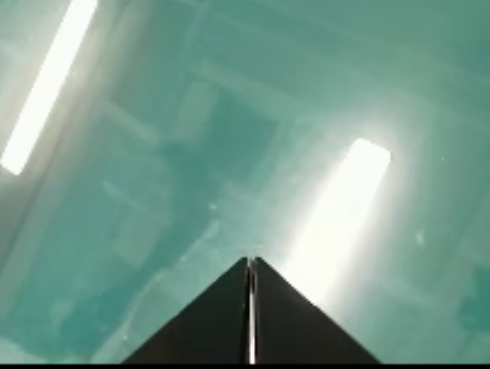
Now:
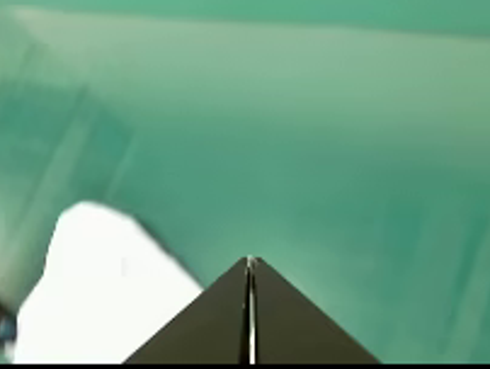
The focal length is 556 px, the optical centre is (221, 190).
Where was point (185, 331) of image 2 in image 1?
on the gripper
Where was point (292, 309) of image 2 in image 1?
on the gripper
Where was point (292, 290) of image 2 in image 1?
on the gripper
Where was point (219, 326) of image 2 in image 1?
on the gripper
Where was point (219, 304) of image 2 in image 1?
on the gripper
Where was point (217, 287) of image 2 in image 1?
on the gripper
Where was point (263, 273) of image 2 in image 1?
on the gripper
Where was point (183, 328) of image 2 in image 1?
on the gripper
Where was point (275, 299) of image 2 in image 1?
on the gripper
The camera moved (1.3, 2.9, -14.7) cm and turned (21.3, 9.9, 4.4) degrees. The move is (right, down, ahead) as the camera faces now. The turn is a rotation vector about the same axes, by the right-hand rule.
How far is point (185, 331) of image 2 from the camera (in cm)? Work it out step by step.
Same point in image 1: it moves with the camera, so can't triangulate
Estimated depth ≈ 11.6 cm
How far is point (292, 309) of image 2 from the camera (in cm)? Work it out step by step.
Same point in image 1: it moves with the camera, so can't triangulate
Estimated depth ≈ 12.7 cm
